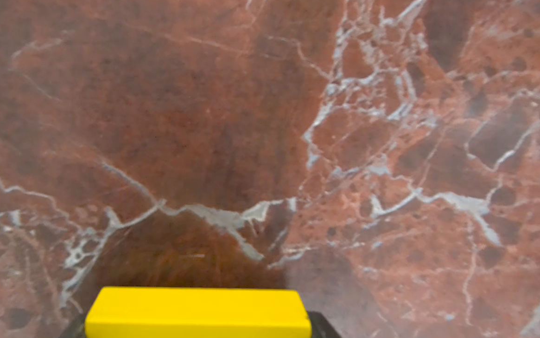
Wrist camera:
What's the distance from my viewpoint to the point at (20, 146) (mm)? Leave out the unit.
81
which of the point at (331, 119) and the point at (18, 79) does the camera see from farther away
point at (331, 119)
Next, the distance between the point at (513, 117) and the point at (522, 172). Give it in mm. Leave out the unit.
19
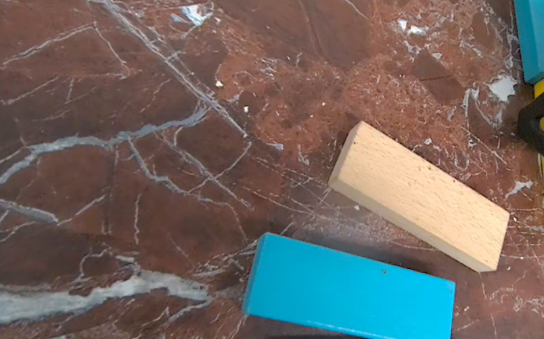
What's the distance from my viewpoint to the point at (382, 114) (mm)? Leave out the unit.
225
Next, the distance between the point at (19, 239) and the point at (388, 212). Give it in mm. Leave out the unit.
142
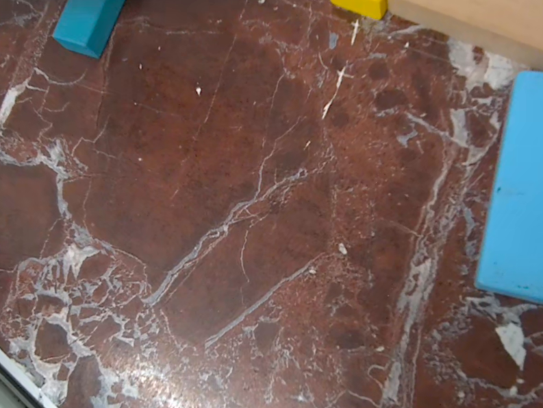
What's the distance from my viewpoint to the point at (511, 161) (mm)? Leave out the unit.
194
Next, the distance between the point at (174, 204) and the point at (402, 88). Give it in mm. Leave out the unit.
130
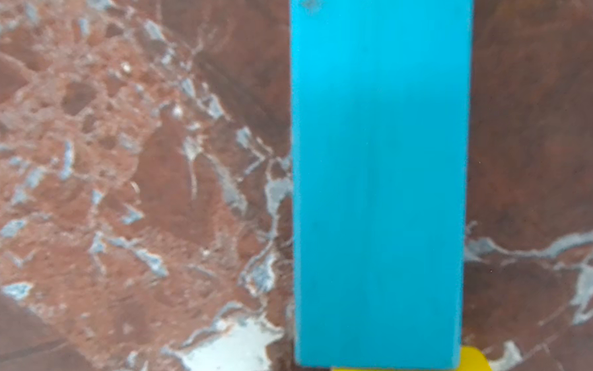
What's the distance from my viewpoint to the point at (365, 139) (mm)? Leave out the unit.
73
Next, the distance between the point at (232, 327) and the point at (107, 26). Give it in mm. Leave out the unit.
61
